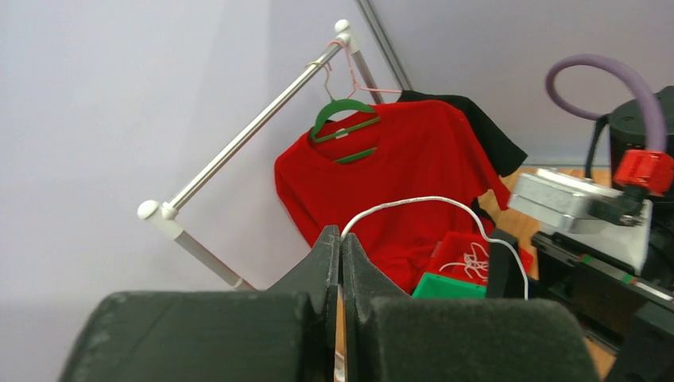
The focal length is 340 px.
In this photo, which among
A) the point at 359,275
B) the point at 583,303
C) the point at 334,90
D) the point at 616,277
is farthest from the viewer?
the point at 334,90

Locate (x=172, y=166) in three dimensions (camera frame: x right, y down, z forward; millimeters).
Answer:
(-333, -54, 668)

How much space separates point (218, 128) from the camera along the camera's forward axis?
719mm

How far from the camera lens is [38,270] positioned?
547 mm

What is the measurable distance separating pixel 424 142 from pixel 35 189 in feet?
2.215

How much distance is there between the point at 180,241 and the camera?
0.493 metres

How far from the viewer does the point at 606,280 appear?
7.93 inches

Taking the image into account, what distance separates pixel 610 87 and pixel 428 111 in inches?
17.19

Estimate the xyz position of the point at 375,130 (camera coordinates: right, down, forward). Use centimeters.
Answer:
(6.4, -12.7, 68.5)

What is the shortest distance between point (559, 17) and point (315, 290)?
2.814 ft

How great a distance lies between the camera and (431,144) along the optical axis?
0.689 meters

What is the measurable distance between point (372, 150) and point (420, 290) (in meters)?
0.313

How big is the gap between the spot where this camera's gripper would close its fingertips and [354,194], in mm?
648

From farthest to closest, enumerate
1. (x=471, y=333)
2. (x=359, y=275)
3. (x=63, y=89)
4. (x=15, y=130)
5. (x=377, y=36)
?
(x=377, y=36)
(x=63, y=89)
(x=15, y=130)
(x=359, y=275)
(x=471, y=333)

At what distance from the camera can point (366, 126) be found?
2.232 feet

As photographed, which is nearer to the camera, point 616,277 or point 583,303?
point 616,277

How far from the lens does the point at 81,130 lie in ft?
1.872

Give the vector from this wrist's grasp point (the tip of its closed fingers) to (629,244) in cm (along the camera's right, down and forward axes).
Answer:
(16.5, 1.0, 4.5)

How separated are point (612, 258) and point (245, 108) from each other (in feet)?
2.318

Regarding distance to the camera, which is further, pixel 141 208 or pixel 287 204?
pixel 287 204

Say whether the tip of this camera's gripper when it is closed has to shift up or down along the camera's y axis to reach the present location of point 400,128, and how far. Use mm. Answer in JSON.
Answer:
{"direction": "up", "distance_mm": 148}

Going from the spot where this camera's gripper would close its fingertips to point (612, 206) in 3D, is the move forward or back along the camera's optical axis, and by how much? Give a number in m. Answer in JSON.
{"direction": "forward", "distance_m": 0.024}

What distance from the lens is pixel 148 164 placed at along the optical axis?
2.101 ft

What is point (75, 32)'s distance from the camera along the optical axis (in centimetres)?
55.5

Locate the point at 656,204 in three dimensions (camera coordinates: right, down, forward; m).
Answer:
(0.194, 0.006, 0.209)

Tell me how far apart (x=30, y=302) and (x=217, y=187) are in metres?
0.351

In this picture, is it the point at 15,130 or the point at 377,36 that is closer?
the point at 15,130
